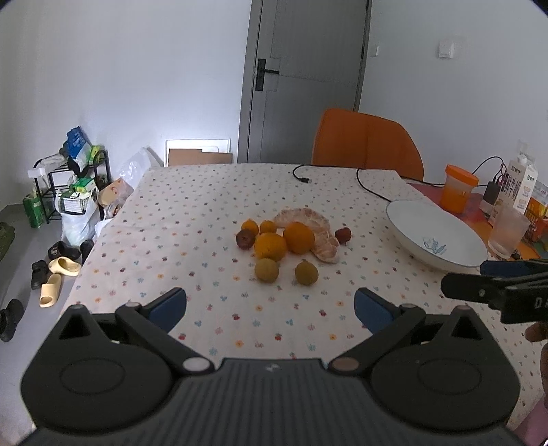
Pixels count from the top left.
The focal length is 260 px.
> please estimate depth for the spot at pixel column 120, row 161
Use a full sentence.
The camera sees the spot at pixel column 120, row 161 at a depth of 1.6 m.
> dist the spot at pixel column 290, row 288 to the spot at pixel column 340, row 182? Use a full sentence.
The distance of the spot at pixel column 290, row 288 from the spot at pixel column 340, row 182 is about 0.4 m.
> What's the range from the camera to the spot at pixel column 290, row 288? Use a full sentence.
From the lens, the spot at pixel column 290, row 288 is about 0.3 m away.
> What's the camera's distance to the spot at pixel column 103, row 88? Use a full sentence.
Measured from the camera, the spot at pixel column 103, row 88 is 1.3 m away.
